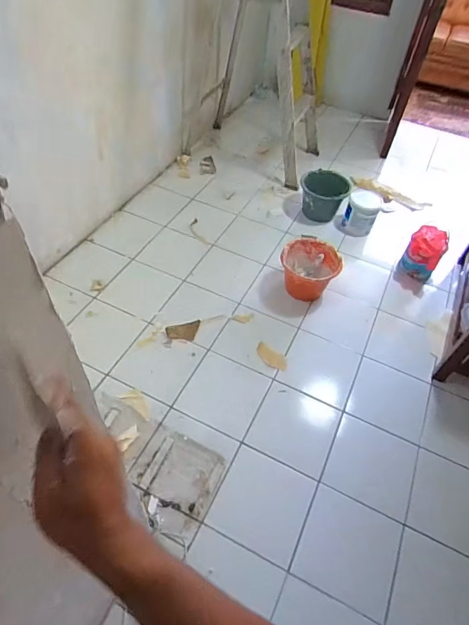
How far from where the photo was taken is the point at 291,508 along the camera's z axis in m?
1.369

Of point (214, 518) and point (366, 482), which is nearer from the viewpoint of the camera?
point (214, 518)

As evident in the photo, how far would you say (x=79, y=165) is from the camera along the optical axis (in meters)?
1.869

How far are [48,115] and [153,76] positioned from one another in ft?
2.264

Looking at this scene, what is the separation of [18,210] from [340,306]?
1612mm

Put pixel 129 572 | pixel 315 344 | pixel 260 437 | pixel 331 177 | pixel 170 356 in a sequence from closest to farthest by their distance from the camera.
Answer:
pixel 129 572 < pixel 260 437 < pixel 170 356 < pixel 315 344 < pixel 331 177

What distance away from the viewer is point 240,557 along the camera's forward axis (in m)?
1.210

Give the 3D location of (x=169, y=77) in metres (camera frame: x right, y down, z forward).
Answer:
(-0.351, -1.270, 2.178)

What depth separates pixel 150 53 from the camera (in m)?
1.969

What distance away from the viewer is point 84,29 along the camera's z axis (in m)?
1.600

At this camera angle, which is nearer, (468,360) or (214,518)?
(214,518)

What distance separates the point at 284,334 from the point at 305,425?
0.407 metres

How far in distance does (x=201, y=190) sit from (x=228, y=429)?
1.472 metres

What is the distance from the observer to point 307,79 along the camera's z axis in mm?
2358

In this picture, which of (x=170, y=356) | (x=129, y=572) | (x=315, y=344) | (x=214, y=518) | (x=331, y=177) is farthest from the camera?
(x=331, y=177)

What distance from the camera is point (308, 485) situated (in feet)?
4.567

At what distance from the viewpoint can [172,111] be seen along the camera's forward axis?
2336mm

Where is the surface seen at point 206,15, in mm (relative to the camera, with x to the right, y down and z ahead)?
(-143, -1541, 2090)

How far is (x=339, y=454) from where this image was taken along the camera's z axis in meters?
1.603

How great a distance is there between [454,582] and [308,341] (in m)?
1.045

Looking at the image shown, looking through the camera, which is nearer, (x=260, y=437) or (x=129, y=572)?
(x=129, y=572)

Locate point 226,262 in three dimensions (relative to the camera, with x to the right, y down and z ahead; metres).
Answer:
(-0.040, -0.253, 2.039)

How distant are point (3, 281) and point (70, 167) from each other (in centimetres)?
172.0
